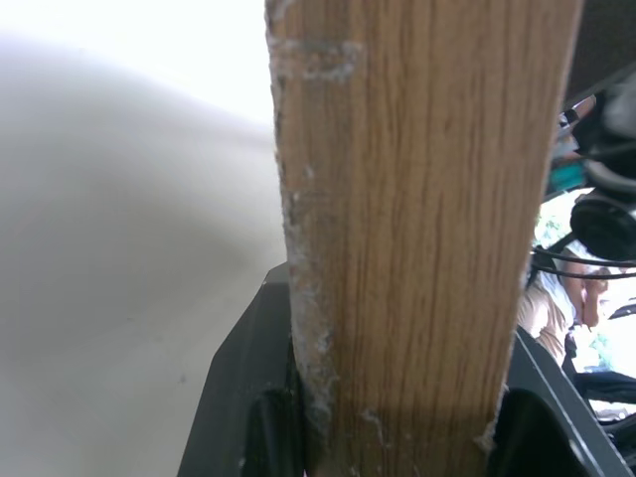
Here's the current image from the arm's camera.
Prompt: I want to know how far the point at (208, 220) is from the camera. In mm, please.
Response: 184 mm

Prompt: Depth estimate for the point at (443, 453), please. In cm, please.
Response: 6.1 cm

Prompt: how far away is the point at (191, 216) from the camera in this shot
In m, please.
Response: 0.178 m

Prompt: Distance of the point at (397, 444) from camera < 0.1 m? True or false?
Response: true

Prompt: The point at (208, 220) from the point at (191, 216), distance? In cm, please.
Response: 0.9 cm

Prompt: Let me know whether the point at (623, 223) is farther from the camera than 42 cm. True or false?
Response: false

